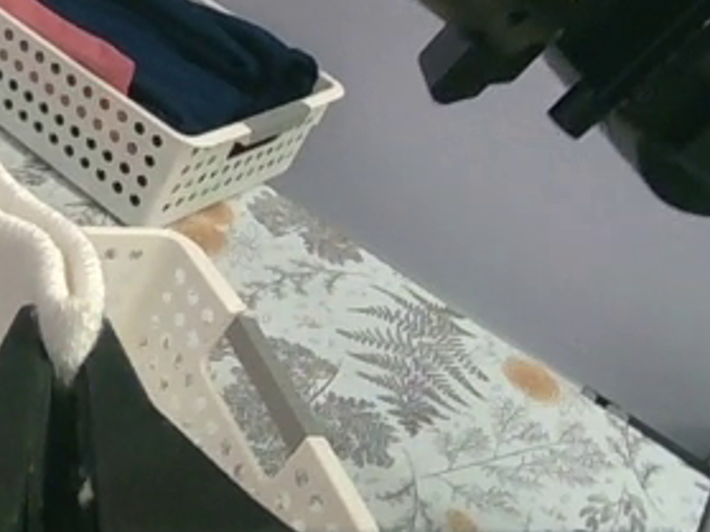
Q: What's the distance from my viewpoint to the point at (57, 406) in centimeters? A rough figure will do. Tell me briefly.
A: About 11 cm from the camera.
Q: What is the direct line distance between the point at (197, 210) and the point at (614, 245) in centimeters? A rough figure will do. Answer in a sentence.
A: I'd say 30 cm.
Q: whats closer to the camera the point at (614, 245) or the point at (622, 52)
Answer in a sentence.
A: The point at (622, 52) is nearer.
